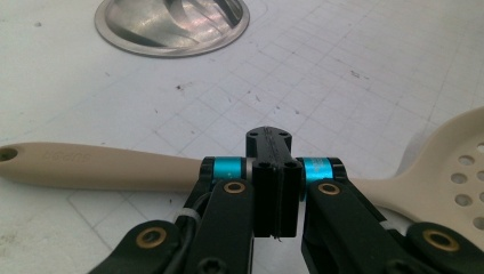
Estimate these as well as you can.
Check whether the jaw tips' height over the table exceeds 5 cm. no
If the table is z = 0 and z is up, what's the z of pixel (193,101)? It's 0.0 cm up.
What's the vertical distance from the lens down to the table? It's 13.1 cm up.
